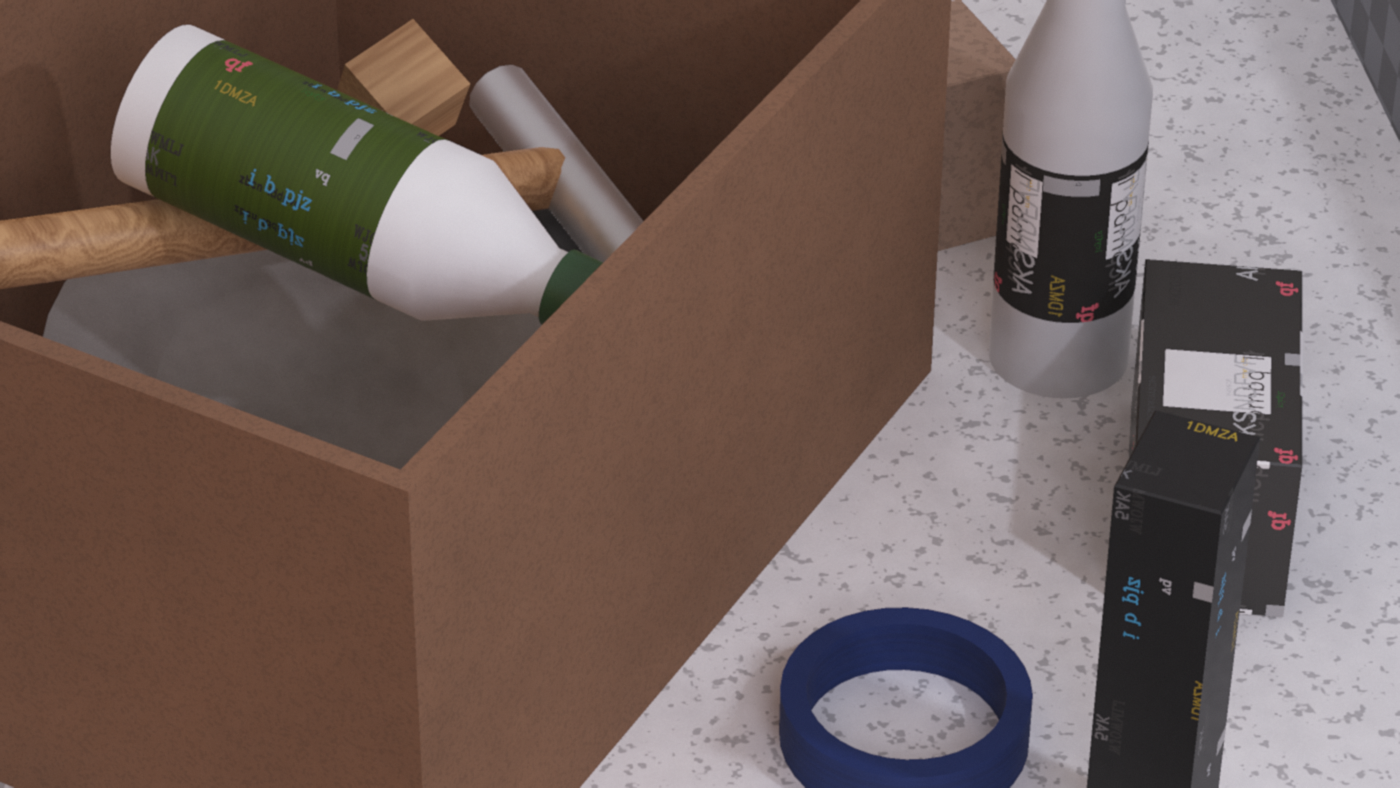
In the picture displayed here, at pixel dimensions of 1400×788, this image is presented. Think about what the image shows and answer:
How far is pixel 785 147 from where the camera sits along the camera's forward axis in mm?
1515

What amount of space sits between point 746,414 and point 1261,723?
231mm

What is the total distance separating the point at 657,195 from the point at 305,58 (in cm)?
16.7

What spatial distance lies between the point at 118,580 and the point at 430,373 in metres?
0.208

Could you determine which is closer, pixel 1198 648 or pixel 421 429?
pixel 1198 648

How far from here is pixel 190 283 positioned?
160.1cm

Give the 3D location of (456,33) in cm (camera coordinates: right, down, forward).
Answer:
(-10.5, -15.5, 175.4)

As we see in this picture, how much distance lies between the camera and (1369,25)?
1.905m

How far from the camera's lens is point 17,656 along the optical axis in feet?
4.862

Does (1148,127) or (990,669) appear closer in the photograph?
(990,669)

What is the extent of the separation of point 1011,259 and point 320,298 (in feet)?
0.956

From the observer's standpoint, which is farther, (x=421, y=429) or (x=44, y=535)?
(x=421, y=429)

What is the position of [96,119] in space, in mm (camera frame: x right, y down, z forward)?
(-243, -110, 1637)

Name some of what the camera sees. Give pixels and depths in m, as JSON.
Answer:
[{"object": "block", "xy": [408, 80], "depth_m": 1.566}, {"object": "bottle", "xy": [335, 185], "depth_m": 1.473}]

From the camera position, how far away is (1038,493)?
1.671 m

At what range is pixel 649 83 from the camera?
1713 mm

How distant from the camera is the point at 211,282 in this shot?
1.605 meters

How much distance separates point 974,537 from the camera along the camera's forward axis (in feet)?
5.408
